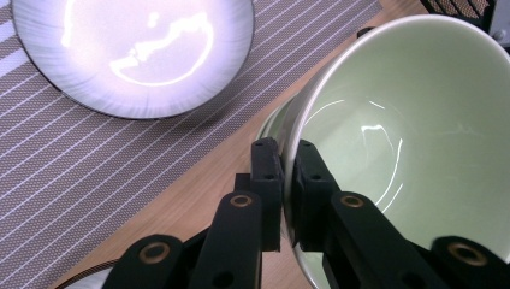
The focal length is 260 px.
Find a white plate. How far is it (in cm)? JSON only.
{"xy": [142, 57], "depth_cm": 22.8}
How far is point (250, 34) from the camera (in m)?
0.226
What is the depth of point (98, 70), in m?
0.216
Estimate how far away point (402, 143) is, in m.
0.192
